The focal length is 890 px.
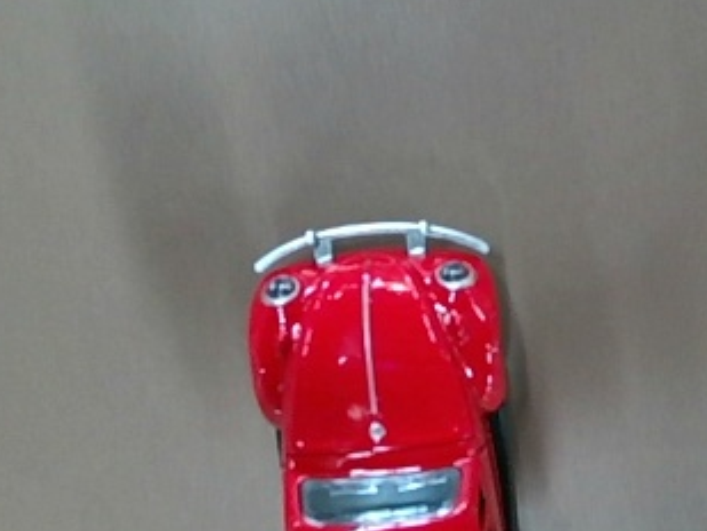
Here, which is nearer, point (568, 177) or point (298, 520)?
point (298, 520)

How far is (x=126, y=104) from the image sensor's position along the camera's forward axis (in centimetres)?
17.7

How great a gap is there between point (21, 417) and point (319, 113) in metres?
0.088

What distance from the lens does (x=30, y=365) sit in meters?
0.188

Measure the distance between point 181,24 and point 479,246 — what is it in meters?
0.071

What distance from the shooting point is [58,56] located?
17.7 cm

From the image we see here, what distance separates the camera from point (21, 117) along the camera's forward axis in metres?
0.180

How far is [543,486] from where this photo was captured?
17.7 centimetres

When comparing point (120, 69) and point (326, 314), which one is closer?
point (326, 314)

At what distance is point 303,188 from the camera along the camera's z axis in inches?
6.87

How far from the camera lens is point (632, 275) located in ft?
0.552

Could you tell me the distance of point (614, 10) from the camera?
0.161 m

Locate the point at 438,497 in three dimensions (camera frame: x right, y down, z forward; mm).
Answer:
(14, 37, 143)

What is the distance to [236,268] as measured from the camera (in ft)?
0.587

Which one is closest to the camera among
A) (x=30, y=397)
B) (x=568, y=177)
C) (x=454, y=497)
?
(x=454, y=497)

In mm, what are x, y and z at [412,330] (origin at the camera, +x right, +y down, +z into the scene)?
(10, 11, 145)

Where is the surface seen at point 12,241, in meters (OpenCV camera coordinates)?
(-0.067, -0.005, 0.184)

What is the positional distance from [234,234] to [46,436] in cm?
5.8

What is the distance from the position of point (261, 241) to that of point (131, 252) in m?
0.026

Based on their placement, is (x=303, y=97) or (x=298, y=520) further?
(x=303, y=97)

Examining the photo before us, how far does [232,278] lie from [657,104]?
0.293ft

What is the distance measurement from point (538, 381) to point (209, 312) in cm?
6.7

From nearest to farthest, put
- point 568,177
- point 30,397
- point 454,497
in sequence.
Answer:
point 454,497 → point 568,177 → point 30,397
